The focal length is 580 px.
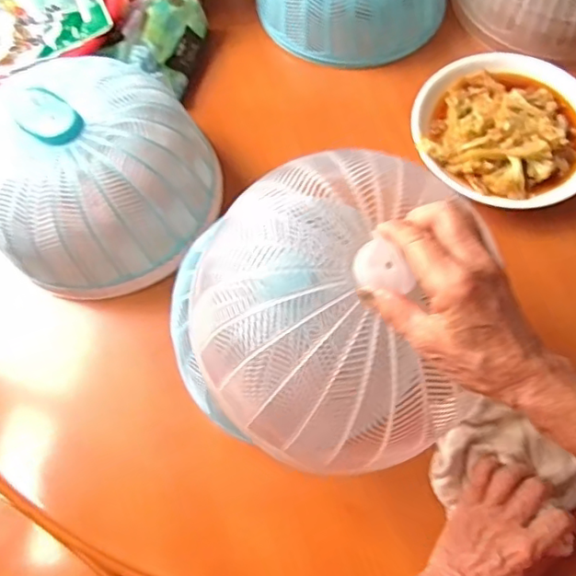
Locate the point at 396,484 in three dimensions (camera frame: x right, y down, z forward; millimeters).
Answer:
(99, 178, 510)

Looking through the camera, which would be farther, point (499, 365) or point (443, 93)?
point (443, 93)

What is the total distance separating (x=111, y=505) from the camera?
53.3cm

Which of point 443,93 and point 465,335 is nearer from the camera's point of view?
point 465,335

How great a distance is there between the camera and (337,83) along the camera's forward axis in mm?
700

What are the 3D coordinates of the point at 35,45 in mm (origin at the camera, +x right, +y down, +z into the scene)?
(-275, -268, 676)

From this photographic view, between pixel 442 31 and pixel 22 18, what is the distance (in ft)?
1.61

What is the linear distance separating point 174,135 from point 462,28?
0.41 metres

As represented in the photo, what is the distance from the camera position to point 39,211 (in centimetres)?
53.7

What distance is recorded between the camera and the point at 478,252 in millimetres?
319

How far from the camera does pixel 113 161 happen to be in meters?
0.54

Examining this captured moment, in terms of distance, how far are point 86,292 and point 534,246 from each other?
45.3 centimetres

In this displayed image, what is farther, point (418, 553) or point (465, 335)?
point (418, 553)

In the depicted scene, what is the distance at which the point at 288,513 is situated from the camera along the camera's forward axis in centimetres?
49.5

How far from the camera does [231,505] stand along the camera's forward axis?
0.51 m

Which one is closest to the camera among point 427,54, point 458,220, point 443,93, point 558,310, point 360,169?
point 458,220

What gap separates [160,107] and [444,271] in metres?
0.38

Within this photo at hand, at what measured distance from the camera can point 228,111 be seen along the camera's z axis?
2.282ft

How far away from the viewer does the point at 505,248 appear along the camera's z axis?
1.856ft

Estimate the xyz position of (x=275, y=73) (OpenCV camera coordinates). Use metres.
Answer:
(-0.012, -0.264, 0.719)

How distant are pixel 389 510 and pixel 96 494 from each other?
0.27 metres

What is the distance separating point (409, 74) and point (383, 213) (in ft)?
1.25

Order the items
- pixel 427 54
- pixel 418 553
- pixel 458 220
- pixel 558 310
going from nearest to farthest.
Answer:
pixel 458 220 < pixel 418 553 < pixel 558 310 < pixel 427 54
